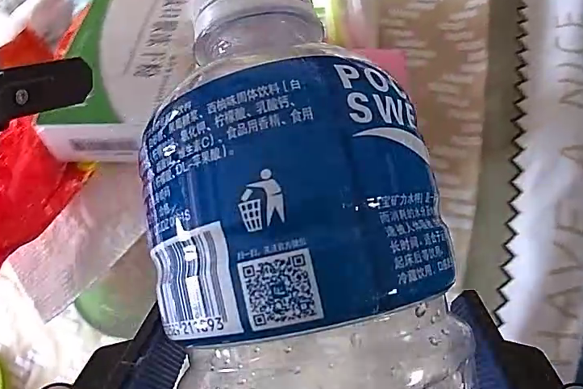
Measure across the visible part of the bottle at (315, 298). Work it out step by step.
Real size: about 5.5 cm
Edge pixels: (167, 331), (454, 269)
Size in the image = sqrt((454 - 167)^2 + (331 - 269)^2) = 294 px
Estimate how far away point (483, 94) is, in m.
0.237
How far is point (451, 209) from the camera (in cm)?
22.3
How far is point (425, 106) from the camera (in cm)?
24.7
